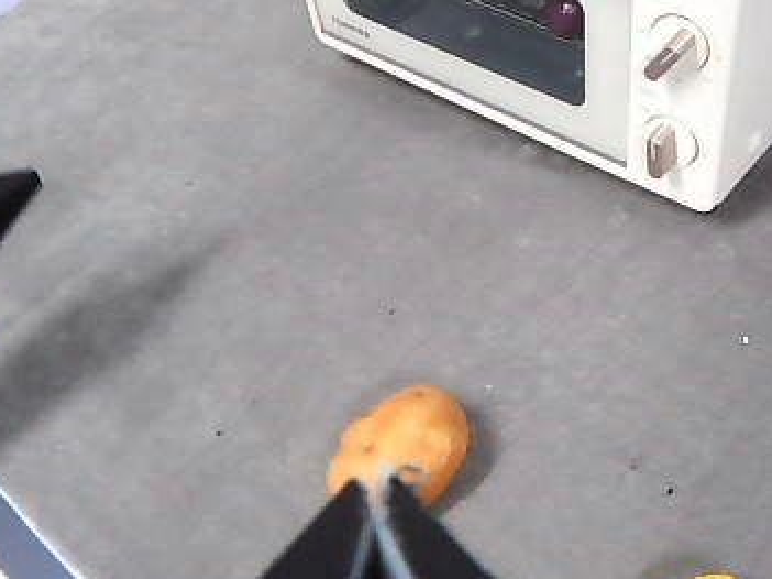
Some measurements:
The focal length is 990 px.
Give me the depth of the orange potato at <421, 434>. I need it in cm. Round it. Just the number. 55
